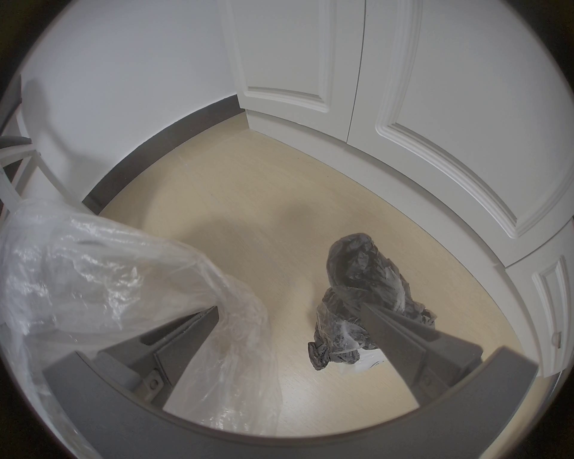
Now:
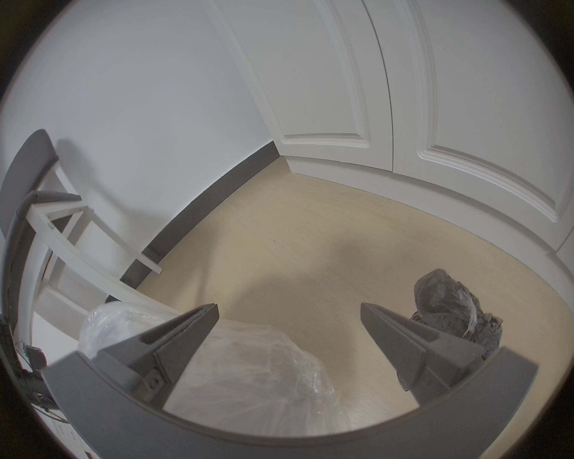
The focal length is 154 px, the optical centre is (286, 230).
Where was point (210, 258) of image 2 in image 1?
[146, 208]
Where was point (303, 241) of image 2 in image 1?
[240, 198]
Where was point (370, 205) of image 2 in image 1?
[318, 174]
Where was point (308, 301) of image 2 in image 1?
[232, 260]
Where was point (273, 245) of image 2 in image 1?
[210, 199]
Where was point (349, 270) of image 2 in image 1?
[279, 234]
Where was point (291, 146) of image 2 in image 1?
[252, 100]
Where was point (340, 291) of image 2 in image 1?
[266, 253]
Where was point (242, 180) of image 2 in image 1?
[196, 129]
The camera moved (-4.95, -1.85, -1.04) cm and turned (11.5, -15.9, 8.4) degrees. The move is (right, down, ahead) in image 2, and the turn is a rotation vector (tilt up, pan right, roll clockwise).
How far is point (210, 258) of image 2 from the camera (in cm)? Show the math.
Match in image 1: (146, 208)
Lens distortion: too large to triangulate
Depth by eye ≈ 45.7 cm
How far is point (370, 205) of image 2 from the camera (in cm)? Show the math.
Match in image 1: (318, 174)
Lens distortion: too large to triangulate
Depth by eye ≈ 35.6 cm
